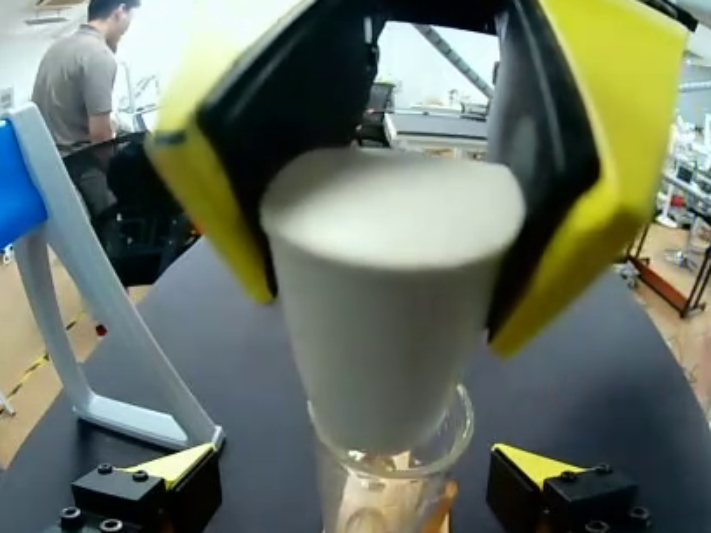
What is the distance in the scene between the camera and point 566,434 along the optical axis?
253 mm

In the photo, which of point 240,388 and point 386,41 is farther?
point 386,41

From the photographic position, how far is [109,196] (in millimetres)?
1088

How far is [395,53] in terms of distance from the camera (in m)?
4.241

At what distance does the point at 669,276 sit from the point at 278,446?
2987 millimetres

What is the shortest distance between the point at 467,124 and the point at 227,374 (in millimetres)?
1972

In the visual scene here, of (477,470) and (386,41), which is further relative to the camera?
(386,41)

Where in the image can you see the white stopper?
(386, 289)

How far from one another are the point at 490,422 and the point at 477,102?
5.194 meters

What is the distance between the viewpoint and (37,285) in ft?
0.629

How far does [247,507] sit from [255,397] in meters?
0.107

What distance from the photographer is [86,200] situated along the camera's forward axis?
3.524 feet

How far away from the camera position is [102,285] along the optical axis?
17.8 centimetres

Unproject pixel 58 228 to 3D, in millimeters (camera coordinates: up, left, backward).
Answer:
(27, 162, -155)

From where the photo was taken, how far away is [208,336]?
374mm

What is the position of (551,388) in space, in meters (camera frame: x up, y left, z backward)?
(-0.110, -0.185, -0.300)

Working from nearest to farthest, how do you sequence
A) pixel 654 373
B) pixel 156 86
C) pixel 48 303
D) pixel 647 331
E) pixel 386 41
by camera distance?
pixel 48 303 → pixel 654 373 → pixel 647 331 → pixel 156 86 → pixel 386 41

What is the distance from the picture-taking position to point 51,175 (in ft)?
0.484
